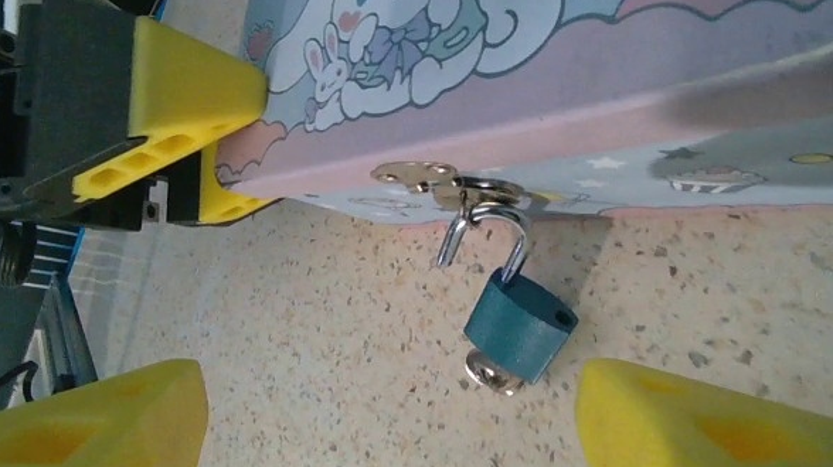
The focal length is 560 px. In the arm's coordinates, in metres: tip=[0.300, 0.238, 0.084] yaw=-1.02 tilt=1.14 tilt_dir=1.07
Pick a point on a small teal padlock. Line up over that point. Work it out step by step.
Small teal padlock: at (522, 324)
Going straight down, the gripper lands at: (613, 404)
Error right in the image ≈ -0.010 m
Error up in the image ≈ 0.019 m
Image right, in the arm's axes = (cos(yaw), sin(yaw)) = (cos(-1.02), sin(-1.02)) = (0.523, -0.852)
Image up, in the arm's axes = (-sin(yaw), cos(yaw)) = (0.852, 0.523)
Move = error right · image right + error up · image up = -0.010 · (0.523, -0.852) + 0.019 · (0.852, 0.523) = (0.011, 0.018) m
Target = tip + move = (0.300, 0.238) + (0.011, 0.018) = (0.311, 0.256) m
Distance to move = √(0.011² + 0.018²) = 0.021 m
Lined up already (within 0.02 m)? 0.021 ≥ 0.02, so no
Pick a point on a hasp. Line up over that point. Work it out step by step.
Hasp: at (415, 176)
Going straight down, the gripper lands at: (613, 404)
Error right in the image ≈ -0.004 m
Error up in the image ≈ 0.045 m
Image right, in the arm's axes = (cos(yaw), sin(yaw)) = (cos(-1.02), sin(-1.02)) = (0.523, -0.852)
Image up, in the arm's axes = (-sin(yaw), cos(yaw)) = (0.852, 0.523)
Move = error right · image right + error up · image up = -0.004 · (0.523, -0.852) + 0.045 · (0.852, 0.523) = (0.036, 0.027) m
Target = tip + move = (0.300, 0.238) + (0.036, 0.027) = (0.336, 0.265) m
Distance to move = √(0.036² + 0.027²) = 0.045 m
Lined up already (within 0.02 m)? 0.045 ≥ 0.02, so no
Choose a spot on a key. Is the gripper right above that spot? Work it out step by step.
Key: at (493, 370)
Going straight down, the gripper lands at: (613, 404)
Error right in the image ≈ -0.033 m
Error up in the image ≈ 0.012 m
Image right, in the arm's axes = (cos(yaw), sin(yaw)) = (cos(-1.02), sin(-1.02)) = (0.523, -0.852)
Image up, in the arm's axes = (-sin(yaw), cos(yaw)) = (0.852, 0.523)
Move = error right · image right + error up · image up = -0.033 · (0.523, -0.852) + 0.012 · (0.852, 0.523) = (-0.007, 0.034) m
Target = tip + move = (0.300, 0.238) + (-0.007, 0.034) = (0.293, 0.272) m
Distance to move = √((-0.007)² + 0.034²) = 0.035 m
Lined up (within 0.02 m)? 0.035 ≥ 0.02, so no
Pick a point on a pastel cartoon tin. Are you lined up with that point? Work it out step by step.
Pastel cartoon tin: at (607, 6)
Going straight down, the gripper lands at: (613, 404)
Error right in the image ≈ 0.048 m
Error up in the image ≈ 0.050 m
Image right, in the arm's axes = (cos(yaw), sin(yaw)) = (cos(-1.02), sin(-1.02)) = (0.523, -0.852)
Image up, in the arm's axes = (-sin(yaw), cos(yaw)) = (0.852, 0.523)
Move = error right · image right + error up · image up = 0.048 · (0.523, -0.852) + 0.050 · (0.852, 0.523) = (0.068, -0.015) m
Target = tip + move = (0.300, 0.238) + (0.068, -0.015) = (0.368, 0.223) m
Distance to move = √(0.068² + (-0.015)²) = 0.070 m
Lined up (within 0.02 m)? 0.070 ≥ 0.02, so no
